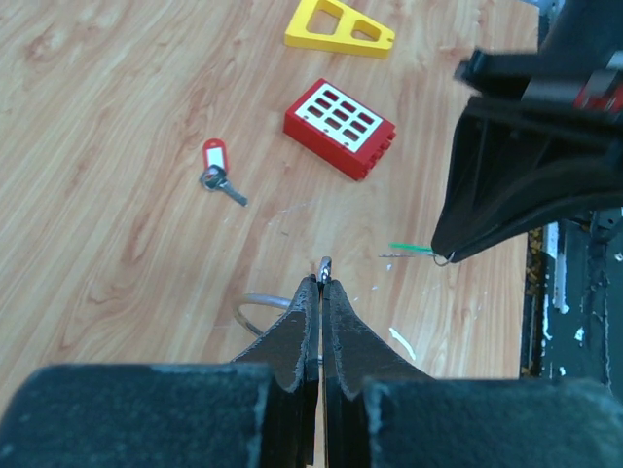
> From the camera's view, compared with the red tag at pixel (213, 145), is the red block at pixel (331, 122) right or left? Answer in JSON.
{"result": "right"}
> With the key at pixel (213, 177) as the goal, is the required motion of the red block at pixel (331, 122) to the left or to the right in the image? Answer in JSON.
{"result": "left"}
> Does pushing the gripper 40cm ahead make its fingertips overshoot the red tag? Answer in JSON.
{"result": true}
